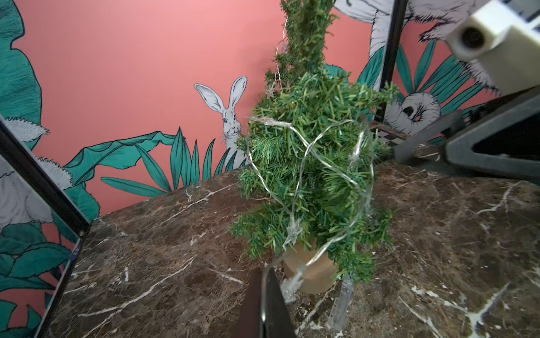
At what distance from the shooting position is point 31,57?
0.410 meters

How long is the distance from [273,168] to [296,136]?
4.0cm

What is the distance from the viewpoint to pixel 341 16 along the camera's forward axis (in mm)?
667

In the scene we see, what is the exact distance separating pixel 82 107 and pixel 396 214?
817 millimetres

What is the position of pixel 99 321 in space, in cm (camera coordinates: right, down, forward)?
(-32.2, 27.0, 36.4)

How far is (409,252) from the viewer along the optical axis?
40.9 cm

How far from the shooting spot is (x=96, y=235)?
533 millimetres

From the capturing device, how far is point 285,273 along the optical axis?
39.1cm

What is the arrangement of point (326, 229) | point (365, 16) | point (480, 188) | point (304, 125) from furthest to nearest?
point (365, 16) > point (480, 188) > point (326, 229) > point (304, 125)

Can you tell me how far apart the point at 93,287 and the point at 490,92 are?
111.2cm

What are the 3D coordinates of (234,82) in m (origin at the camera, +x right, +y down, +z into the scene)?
(-0.112, -0.258, 0.617)

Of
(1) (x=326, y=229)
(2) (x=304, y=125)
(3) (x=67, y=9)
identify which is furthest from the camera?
(3) (x=67, y=9)

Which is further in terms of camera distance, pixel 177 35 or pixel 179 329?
pixel 177 35

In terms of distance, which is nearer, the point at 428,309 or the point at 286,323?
the point at 286,323

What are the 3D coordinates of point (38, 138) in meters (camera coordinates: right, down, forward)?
(-0.582, -0.072, 0.472)

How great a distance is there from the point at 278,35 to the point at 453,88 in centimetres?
58.6

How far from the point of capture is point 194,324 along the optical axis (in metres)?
0.347

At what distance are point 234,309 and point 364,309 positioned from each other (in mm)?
224

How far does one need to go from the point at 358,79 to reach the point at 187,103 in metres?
0.666

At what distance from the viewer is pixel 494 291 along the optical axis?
1.127ft

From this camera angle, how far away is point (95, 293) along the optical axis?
40.8 centimetres

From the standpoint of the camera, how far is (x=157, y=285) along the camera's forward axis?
40.8 centimetres
